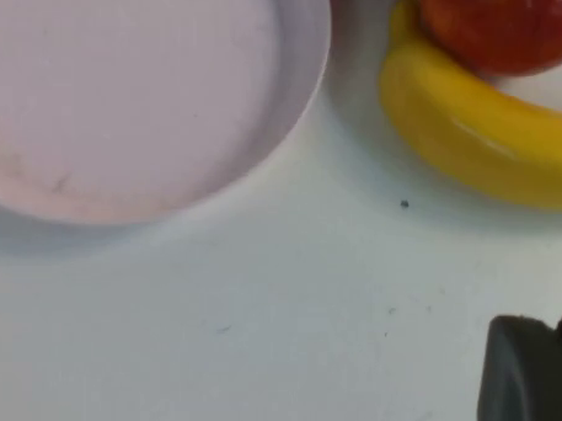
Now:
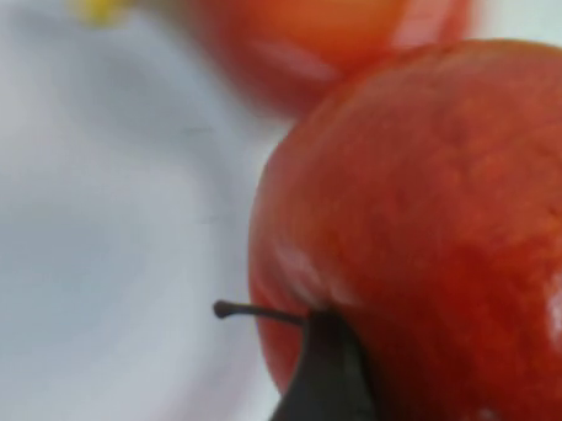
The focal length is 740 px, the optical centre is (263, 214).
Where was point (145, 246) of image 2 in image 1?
[226, 46]
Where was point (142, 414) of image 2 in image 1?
[223, 168]
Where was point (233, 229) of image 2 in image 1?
[294, 29]
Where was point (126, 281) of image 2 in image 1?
[210, 70]
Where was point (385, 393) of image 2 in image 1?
moved
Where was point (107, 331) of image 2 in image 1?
[195, 106]
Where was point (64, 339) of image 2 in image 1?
[160, 111]
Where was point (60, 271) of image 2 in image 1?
[158, 62]
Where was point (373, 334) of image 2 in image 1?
moved
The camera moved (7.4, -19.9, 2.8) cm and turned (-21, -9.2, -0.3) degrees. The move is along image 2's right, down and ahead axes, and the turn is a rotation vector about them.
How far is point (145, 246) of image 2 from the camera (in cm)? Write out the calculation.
Match in image 1: (226, 46)
Lens distortion: small
With the camera's turn undone = (226, 46) rotated by (21, 9.2, 0.3) degrees = (352, -284)
Disparity in y = -284 − 246 = -530 px
Pixels from centre = -284 − 214 = -498 px
Depth = (focal length × move down − pixels from centre × move ahead) / disparity = (740 × (-19.9) − (-498) × 2.8) / (-530) = (-14726 − (-1394.4)) / (-530) = -13331.6 / (-530) = 25.2 cm
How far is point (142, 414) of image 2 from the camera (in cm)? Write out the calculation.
Match in image 1: (223, 168)
Lens distortion: small
With the camera's turn undone = (223, 168) rotated by (21, 9.2, 0.3) degrees = (347, -126)
Disparity in y = -126 − 414 = -540 px
Pixels from centre = -126 − 214 = -340 px
Depth = (focal length × move down − pixels from centre × move ahead) / disparity = (740 × (-19.9) − (-340) × 2.8) / (-540) = (-14726 − (-952)) / (-540) = -13774 / (-540) = 25.5 cm
